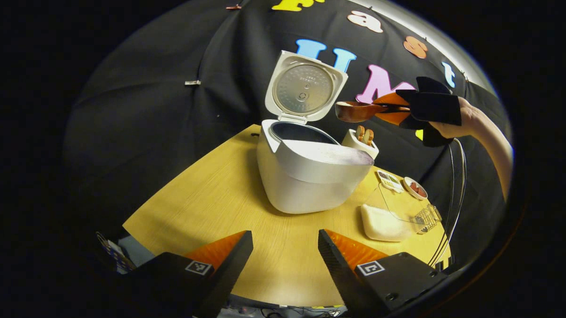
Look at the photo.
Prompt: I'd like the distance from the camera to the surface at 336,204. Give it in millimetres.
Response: 351 mm

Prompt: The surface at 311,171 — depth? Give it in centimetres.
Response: 24.9 cm

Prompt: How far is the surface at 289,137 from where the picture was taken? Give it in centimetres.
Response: 47.9 cm

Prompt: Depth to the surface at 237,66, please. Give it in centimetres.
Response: 64.7 cm

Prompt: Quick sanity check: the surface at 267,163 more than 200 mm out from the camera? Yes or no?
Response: yes

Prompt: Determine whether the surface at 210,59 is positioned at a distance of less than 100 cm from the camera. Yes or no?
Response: yes

